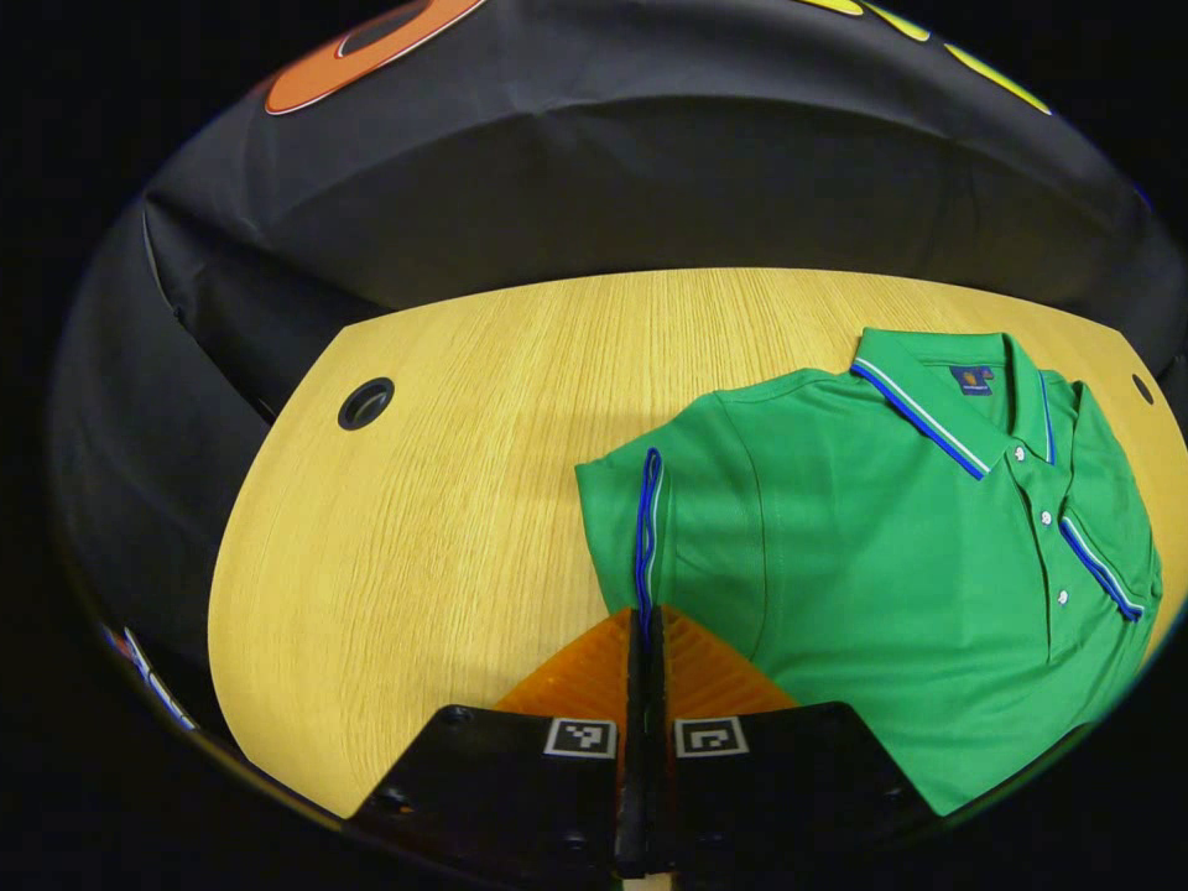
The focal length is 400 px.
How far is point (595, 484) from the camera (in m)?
0.180
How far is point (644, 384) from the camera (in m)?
0.218
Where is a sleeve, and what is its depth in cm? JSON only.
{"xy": [708, 564], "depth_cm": 15.4}
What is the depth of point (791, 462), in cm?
17.8
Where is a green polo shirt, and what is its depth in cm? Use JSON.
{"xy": [879, 517], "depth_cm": 15.5}
